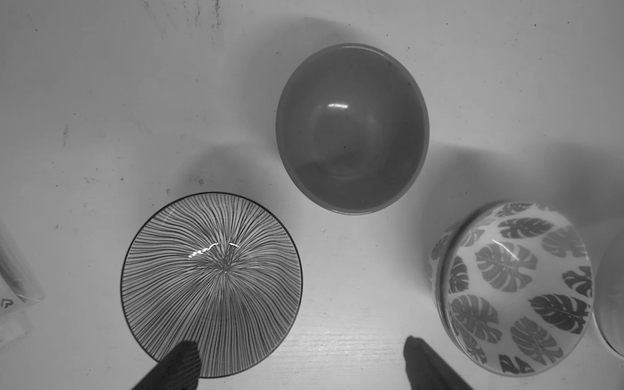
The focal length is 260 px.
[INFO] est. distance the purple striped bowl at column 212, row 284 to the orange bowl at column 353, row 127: 17.1 centimetres
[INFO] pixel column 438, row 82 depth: 26.1 centimetres
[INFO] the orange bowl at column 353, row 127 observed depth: 23.3 centimetres
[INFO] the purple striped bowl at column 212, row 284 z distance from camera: 21.0 centimetres
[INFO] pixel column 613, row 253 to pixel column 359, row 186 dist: 20.3 centimetres
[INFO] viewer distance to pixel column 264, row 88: 23.1 centimetres
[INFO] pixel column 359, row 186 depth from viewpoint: 21.9 centimetres
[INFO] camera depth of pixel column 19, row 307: 19.4 centimetres
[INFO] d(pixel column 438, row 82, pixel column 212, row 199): 23.2 centimetres
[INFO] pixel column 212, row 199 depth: 17.5 centimetres
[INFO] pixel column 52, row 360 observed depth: 20.0 centimetres
